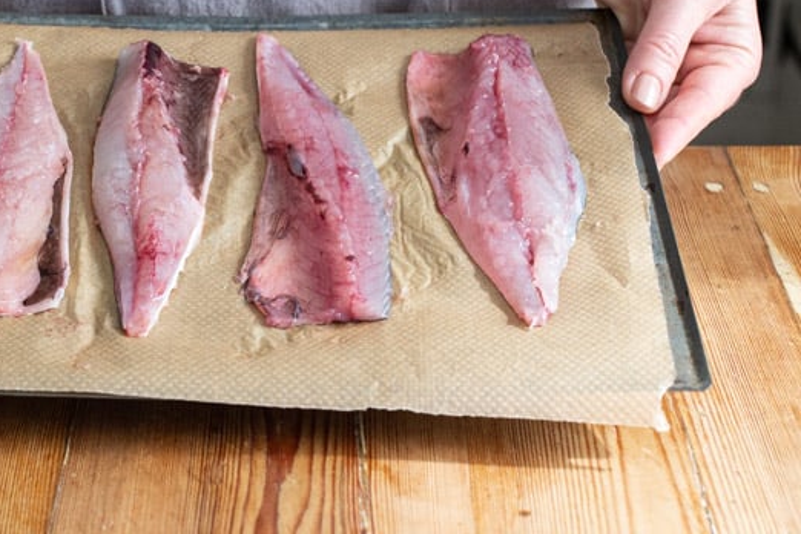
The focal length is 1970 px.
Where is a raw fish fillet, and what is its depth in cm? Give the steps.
Pixel: (154, 175)
Opposite edges: (135, 335), (166, 56)
Size in pixels = √((166 - 135)² + (335 - 56)²) = 281 px
Actual size ≈ 12.9 cm
Depth = focal length · actual size / size in pixels = 1970 · 12.9 / 281 = 90.4 cm
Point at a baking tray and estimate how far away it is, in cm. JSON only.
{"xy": [230, 341], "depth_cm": 82.8}
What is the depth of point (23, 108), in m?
0.935
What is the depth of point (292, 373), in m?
0.808
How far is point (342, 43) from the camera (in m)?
0.981
